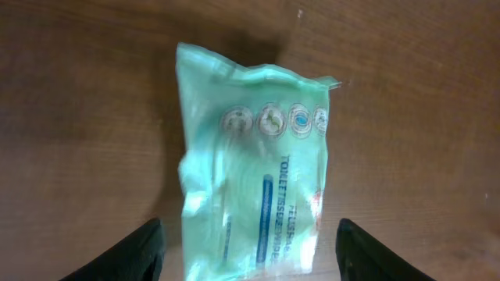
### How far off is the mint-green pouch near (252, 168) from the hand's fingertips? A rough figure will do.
It's 1 inch.

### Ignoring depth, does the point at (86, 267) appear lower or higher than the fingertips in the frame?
The point at (86, 267) is lower in the frame.

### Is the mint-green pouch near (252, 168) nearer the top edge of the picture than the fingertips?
Yes.

